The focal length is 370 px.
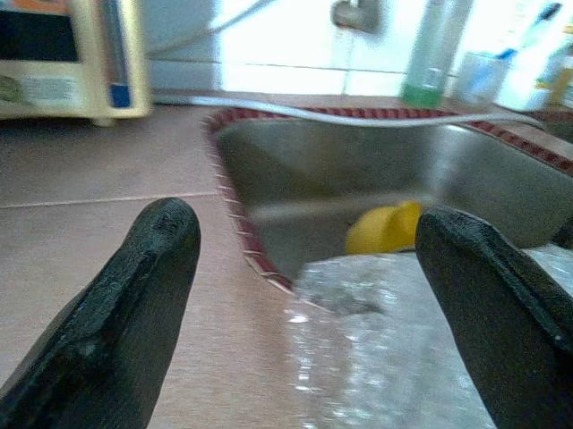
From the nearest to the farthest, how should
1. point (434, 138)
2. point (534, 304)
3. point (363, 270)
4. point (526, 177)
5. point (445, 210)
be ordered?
point (534, 304) → point (445, 210) → point (363, 270) → point (526, 177) → point (434, 138)

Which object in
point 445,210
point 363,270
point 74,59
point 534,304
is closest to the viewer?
point 534,304

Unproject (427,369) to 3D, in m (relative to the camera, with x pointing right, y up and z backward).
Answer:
(0.048, -0.054, -0.123)

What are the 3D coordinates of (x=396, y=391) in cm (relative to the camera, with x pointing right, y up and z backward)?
(3.5, -5.8, -11.6)

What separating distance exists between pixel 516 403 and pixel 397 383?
0.188 feet

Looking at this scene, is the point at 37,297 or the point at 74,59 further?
the point at 74,59

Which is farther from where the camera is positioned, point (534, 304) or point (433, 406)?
point (433, 406)

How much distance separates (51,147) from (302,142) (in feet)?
0.902

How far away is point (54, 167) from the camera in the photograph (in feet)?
0.869

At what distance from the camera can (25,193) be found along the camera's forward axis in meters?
0.235

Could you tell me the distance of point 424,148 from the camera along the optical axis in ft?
1.765

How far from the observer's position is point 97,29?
0.266m

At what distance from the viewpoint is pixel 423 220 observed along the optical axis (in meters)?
0.102

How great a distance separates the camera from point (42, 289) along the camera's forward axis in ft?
0.569

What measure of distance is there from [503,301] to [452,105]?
0.591 m

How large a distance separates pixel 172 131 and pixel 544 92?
0.603 m

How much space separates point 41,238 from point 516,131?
23.11 inches

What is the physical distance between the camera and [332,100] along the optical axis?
521mm

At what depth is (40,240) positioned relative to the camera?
201mm

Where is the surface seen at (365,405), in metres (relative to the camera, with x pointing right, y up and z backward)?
(0.024, -0.060, -0.112)

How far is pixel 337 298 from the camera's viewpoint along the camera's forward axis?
135 millimetres

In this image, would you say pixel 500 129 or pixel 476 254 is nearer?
pixel 476 254

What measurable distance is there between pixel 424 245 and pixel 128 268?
75 millimetres
